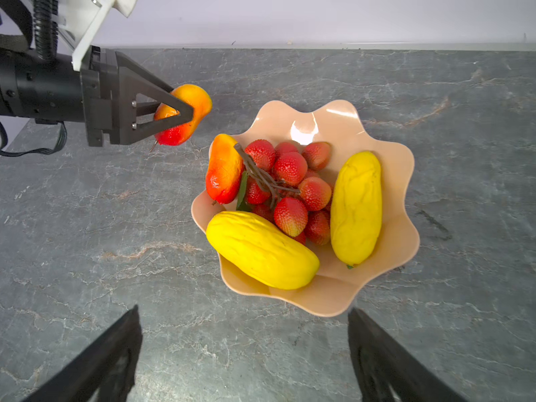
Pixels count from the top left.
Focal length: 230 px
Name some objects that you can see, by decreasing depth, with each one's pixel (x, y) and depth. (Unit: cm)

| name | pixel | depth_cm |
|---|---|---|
| red lychee bunch | [299, 203] | 23.8 |
| yellow papaya | [356, 210] | 22.7 |
| pink scalloped bowl | [335, 286] | 22.7 |
| yellow papaya | [251, 242] | 22.6 |

